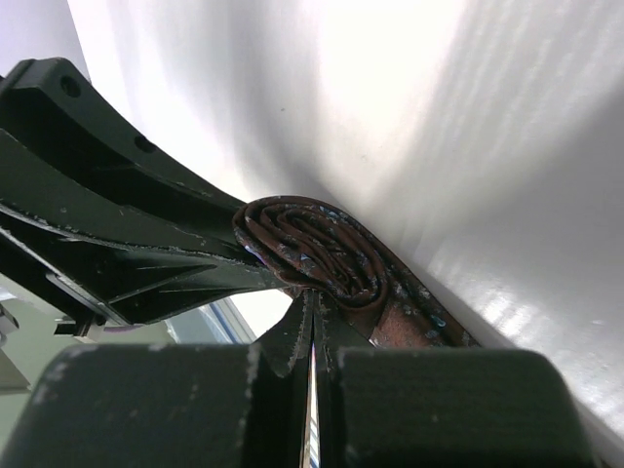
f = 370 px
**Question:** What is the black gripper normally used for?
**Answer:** It is used for grasping and holding objects.

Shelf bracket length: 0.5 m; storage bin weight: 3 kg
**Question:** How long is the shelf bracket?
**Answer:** 0.5 m

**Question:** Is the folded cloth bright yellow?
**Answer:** No, the folded cloth is dark brown with a faint pattern.

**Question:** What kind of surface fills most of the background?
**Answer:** A smooth, shiny white surface

